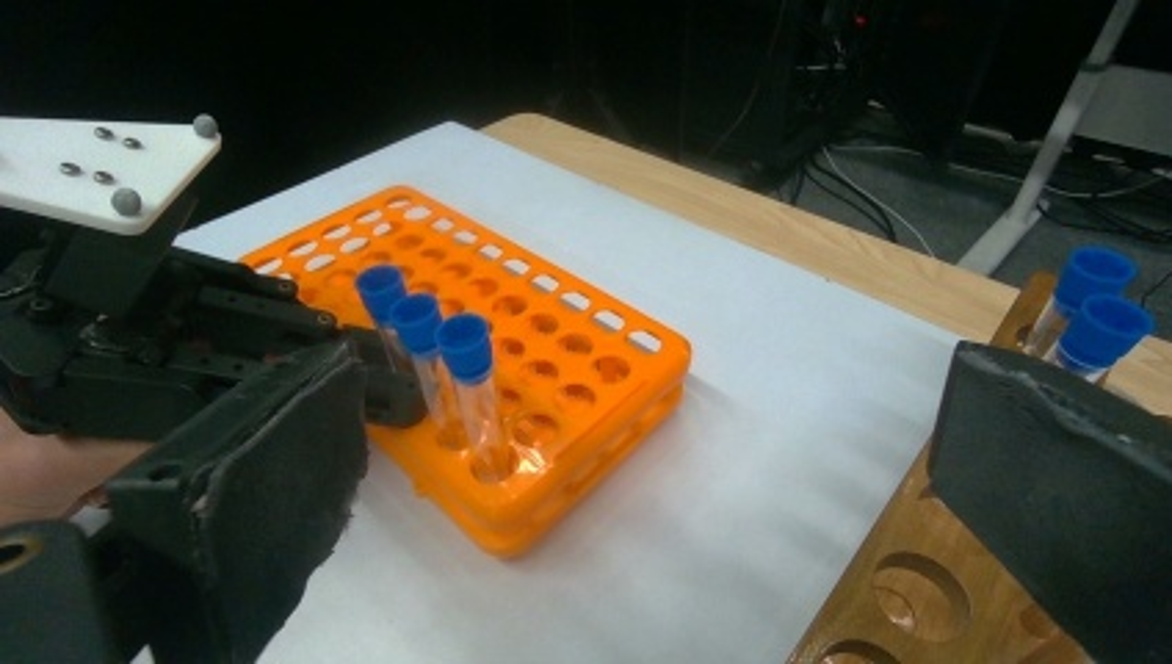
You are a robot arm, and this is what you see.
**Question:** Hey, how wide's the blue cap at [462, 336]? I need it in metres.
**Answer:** 0.014

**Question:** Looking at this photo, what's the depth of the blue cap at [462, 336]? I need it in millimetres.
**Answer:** 185

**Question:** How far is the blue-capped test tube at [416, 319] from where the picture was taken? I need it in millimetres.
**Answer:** 194

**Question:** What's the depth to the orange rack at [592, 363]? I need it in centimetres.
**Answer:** 26.9

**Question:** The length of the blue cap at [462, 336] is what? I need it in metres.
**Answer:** 0.020

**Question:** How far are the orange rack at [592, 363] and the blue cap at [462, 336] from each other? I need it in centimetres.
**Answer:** 9.4

